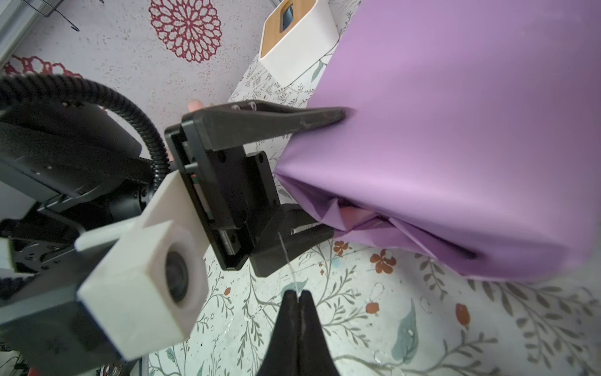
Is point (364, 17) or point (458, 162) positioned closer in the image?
point (458, 162)

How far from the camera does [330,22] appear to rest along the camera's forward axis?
0.314 meters

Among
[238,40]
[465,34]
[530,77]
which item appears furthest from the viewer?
[238,40]

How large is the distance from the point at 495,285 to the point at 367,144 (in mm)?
97

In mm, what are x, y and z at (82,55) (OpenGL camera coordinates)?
(-478, 265, -464)

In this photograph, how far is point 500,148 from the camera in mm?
72

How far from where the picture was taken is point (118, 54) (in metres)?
0.496

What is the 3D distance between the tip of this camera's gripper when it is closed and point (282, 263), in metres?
0.057

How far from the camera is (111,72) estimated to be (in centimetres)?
49.9

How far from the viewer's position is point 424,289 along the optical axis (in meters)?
0.128

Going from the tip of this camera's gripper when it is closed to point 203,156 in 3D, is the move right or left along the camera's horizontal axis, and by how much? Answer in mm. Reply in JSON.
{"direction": "left", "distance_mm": 56}

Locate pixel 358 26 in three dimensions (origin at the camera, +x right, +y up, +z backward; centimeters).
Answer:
(4.5, 10.8, -15.5)

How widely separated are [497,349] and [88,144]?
0.791ft

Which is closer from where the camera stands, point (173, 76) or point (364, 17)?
point (364, 17)

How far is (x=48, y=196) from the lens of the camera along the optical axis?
136 millimetres

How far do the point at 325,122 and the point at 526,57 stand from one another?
0.274 feet

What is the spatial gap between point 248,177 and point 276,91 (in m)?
0.294

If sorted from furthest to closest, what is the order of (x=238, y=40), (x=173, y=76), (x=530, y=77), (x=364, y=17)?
(x=238, y=40)
(x=173, y=76)
(x=364, y=17)
(x=530, y=77)

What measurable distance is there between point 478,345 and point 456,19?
0.496ft

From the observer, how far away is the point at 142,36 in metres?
0.511

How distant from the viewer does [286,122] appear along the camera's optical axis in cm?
11.8

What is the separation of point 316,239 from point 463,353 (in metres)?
0.092

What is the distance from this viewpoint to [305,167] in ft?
0.415

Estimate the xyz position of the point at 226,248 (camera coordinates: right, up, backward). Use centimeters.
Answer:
(-5.3, -4.4, -15.6)

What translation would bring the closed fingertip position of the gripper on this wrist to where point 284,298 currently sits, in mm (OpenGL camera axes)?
(-6, 6, 8)

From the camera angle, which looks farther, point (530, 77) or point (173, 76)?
point (173, 76)

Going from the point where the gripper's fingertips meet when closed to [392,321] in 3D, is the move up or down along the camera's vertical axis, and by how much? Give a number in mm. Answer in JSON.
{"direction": "down", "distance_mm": 30}
